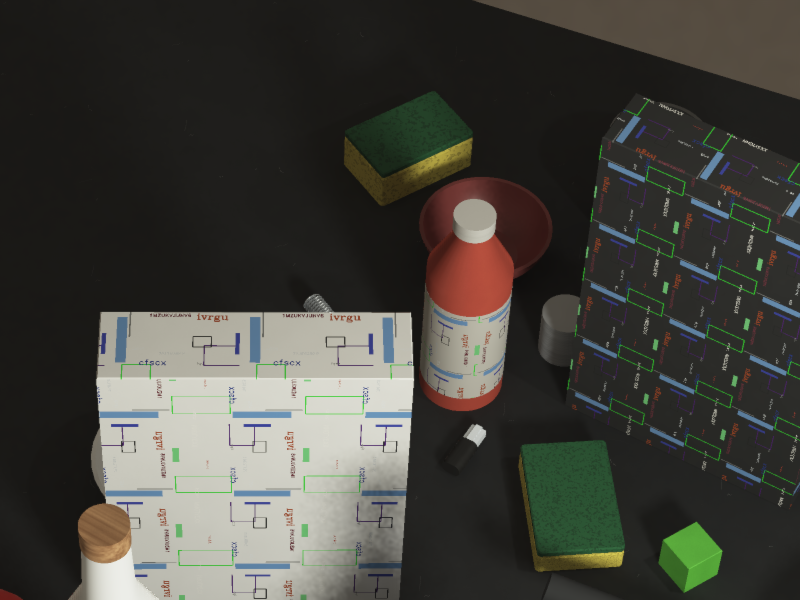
**please estimate depth for the spot at <177, 582>**
~1.78 meters

**In this picture, how far from the camera is the box at <259, 450>?**
~1.67 meters

**Not the pixel distance, the real one: how far is the cube at <690, 557> from the box at <259, 450>?**
~0.35 meters

**Give the depth of the spot at <306, 304> relative to the camera.**
~2.00 meters

**Looking at this photo, is the spot at <94, 591> or the cube at <690, 557> farther from where the picture was taken?**
the cube at <690, 557>

**How far would I have to move to get from the sponge at <408, 148> to the spot at <229, 366> in a straight line?**
~0.50 meters

**Work out how far the spot at <229, 366> is from the camera's viewpoint.**
~1.62 meters

**Straight-line distance, the spot at <306, 304> to the spot at <94, 591>?**
~0.50 meters

